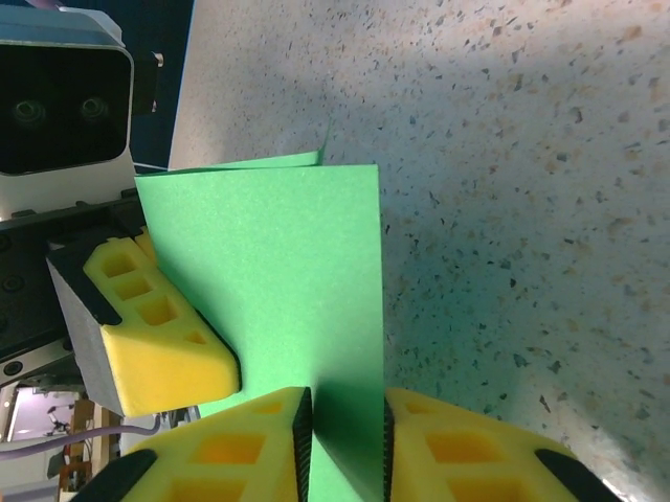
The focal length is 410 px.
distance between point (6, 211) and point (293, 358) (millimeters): 116
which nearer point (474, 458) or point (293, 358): point (474, 458)
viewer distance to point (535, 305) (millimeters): 108
